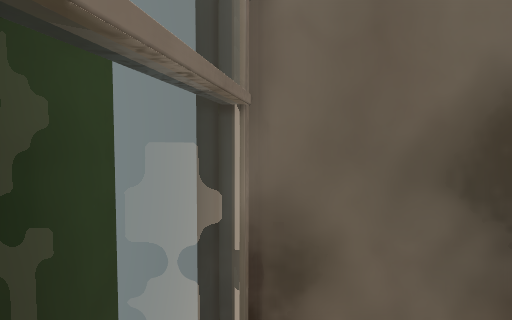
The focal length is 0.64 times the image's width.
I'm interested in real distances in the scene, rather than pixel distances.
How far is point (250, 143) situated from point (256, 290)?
563 millimetres

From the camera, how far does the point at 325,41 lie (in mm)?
1177

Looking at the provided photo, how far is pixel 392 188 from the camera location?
1.18 m

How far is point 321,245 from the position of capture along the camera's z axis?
1226mm

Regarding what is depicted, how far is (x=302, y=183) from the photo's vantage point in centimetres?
122.2

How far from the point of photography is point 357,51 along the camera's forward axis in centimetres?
116.3

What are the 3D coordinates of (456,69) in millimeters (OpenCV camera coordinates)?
(674, -304, 1119)

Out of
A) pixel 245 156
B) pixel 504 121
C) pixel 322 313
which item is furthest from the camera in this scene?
pixel 322 313

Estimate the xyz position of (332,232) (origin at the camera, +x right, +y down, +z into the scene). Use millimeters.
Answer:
(280, 265, 1217)

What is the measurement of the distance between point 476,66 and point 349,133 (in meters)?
0.46

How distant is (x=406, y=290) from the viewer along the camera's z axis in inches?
46.86

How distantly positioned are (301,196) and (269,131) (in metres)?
0.27

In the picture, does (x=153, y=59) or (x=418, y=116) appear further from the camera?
(x=418, y=116)

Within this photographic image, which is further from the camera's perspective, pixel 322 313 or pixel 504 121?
pixel 322 313

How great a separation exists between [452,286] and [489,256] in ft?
0.53

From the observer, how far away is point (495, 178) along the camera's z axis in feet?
3.68

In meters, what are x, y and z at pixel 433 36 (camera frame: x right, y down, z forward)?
(0.599, -0.417, 1.123)

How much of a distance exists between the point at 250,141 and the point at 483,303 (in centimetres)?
99.2

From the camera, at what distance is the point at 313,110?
47.21 inches

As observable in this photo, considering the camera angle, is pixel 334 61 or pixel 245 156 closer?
pixel 245 156

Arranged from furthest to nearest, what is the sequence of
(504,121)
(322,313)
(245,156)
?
(322,313) > (504,121) > (245,156)

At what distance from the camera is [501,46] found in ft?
3.59

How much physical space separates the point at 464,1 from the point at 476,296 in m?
1.00
